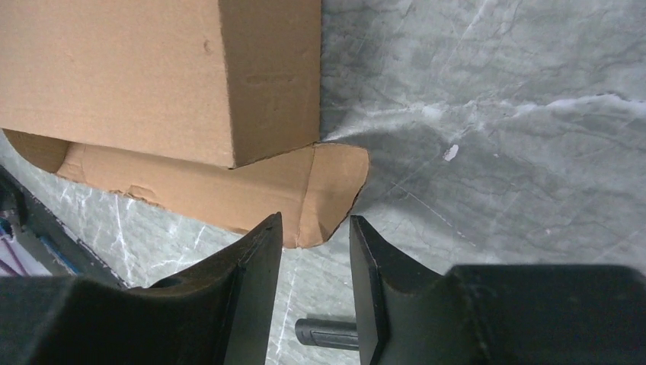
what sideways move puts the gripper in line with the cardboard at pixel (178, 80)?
Left by 52 millimeters
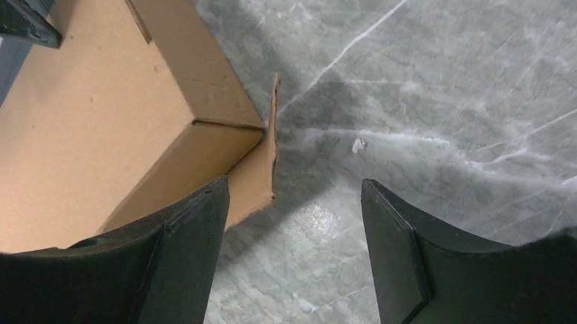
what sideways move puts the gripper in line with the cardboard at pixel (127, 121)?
Left by 103 millimeters
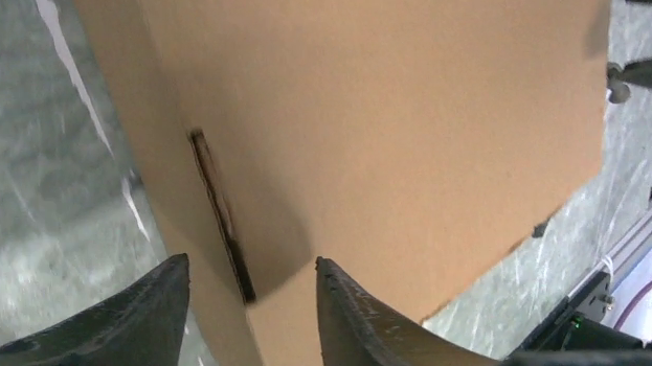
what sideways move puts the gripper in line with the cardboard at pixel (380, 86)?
Right by 45 millimeters
